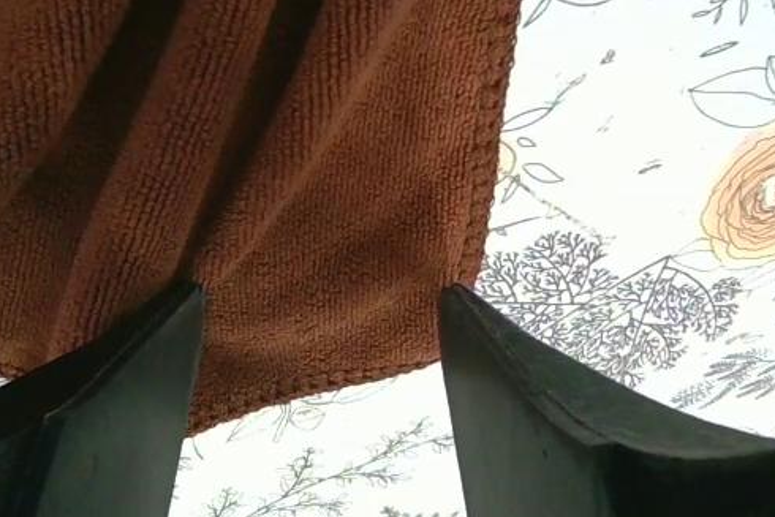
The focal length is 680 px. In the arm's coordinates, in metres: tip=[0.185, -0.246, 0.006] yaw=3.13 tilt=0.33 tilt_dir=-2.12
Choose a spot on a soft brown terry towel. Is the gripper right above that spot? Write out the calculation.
Soft brown terry towel: at (83, 59)
Going straight down, the gripper lands at: (318, 297)
Gap right in the image ≈ -0.038 m
Gap up in the image ≈ 0.060 m
Image right, in the arm's axes = (cos(yaw), sin(yaw)) = (cos(3.13), sin(3.13)) = (-1.000, 0.012)
Image up, in the arm's axes = (-sin(yaw), cos(yaw)) = (-0.012, -1.000)
Move = gap right × image right + gap up × image up = -0.038 × (-1.000, 0.012) + 0.060 × (-0.012, -1.000) = (0.037, -0.060) m
Target = tip + move = (0.185, -0.246) + (0.037, -0.060) = (0.222, -0.306) m
Distance to move = √(0.037² + (-0.060)²) = 0.070 m
Lined up (within 0.02 m)? 0.070 ≥ 0.02, so no
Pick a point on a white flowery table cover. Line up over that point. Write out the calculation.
White flowery table cover: at (744, 252)
Going straight down, the gripper lands at: (318, 297)
Gap right in the image ≈ 0.110 m
Gap up in the image ≈ -0.005 m (measured in the arm's xy plane; from this camera angle, the point appears above the landing spot)
Image right, in the arm's axes = (cos(yaw), sin(yaw)) = (cos(3.13), sin(3.13)) = (-1.000, 0.012)
Image up, in the arm's axes = (-sin(yaw), cos(yaw)) = (-0.012, -1.000)
Move = gap right × image right + gap up × image up = 0.110 × (-1.000, 0.012) + (-0.005) × (-0.012, -1.000) = (-0.110, 0.006) m
Target = tip + move = (0.185, -0.246) + (-0.110, 0.006) = (0.075, -0.240) m
Distance to move = √((-0.110)² + 0.006²) = 0.110 m
Lined up to begin with (within 0.02 m)? 0.110 ≥ 0.02, so no
